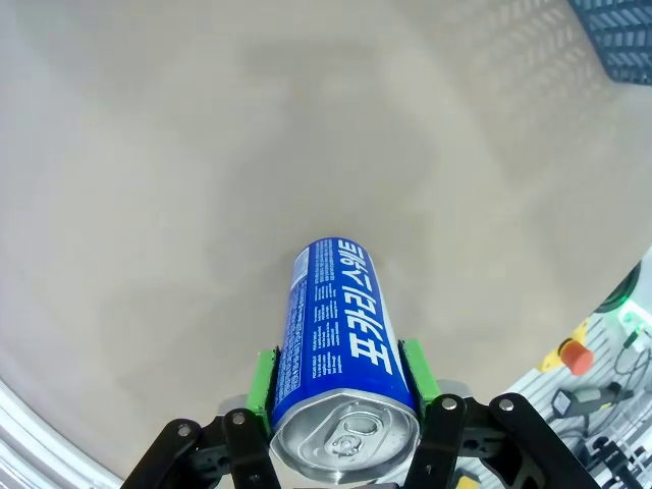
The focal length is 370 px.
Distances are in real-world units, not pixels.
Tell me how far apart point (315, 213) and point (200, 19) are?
0.145 metres

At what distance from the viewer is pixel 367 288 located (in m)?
0.165

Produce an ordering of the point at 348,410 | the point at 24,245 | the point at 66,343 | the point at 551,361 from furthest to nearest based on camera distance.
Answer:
the point at 551,361 → the point at 66,343 → the point at 24,245 → the point at 348,410

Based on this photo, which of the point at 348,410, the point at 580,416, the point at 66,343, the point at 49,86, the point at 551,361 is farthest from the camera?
the point at 580,416

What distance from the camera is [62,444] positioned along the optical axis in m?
0.270

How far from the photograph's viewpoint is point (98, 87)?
0.182 metres

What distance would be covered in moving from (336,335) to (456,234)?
0.510 ft

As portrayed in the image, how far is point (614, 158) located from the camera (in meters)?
0.246

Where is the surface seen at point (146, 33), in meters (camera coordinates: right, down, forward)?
(-0.116, -0.142, 0.176)

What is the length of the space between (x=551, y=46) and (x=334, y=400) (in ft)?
0.920

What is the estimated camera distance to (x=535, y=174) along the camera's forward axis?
0.794ft

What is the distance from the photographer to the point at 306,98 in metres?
0.206

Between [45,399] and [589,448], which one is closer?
[45,399]

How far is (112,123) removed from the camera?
0.632 ft

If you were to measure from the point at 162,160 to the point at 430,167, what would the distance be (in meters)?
0.172

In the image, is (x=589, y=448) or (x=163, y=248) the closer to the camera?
(x=163, y=248)

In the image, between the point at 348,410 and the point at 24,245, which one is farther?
the point at 24,245

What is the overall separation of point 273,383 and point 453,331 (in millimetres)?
191

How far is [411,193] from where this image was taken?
0.772 feet

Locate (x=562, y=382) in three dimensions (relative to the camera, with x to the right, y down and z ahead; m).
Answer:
(0.393, 0.203, 0.523)

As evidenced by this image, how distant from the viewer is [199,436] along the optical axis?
0.327 ft

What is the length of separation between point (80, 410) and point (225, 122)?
0.920 feet

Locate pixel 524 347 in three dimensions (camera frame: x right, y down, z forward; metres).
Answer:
(0.174, 0.077, 0.300)
